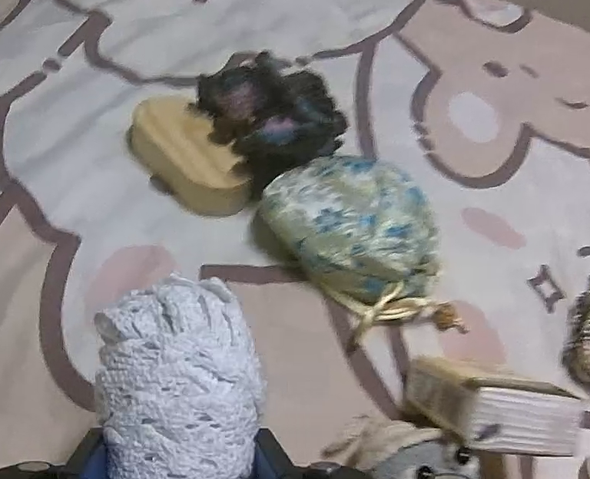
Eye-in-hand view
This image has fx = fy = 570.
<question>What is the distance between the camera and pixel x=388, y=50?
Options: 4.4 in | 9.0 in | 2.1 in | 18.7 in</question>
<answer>18.7 in</answer>
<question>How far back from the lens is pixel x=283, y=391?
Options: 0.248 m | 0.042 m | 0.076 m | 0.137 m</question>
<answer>0.248 m</answer>
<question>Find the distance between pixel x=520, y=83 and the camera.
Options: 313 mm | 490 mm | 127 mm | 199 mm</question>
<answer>490 mm</answer>
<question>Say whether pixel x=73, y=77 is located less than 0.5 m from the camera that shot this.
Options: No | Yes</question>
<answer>Yes</answer>
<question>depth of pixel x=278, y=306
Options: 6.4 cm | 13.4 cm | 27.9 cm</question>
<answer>27.9 cm</answer>
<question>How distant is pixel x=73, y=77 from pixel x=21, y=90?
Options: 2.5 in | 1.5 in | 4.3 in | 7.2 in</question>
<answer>1.5 in</answer>
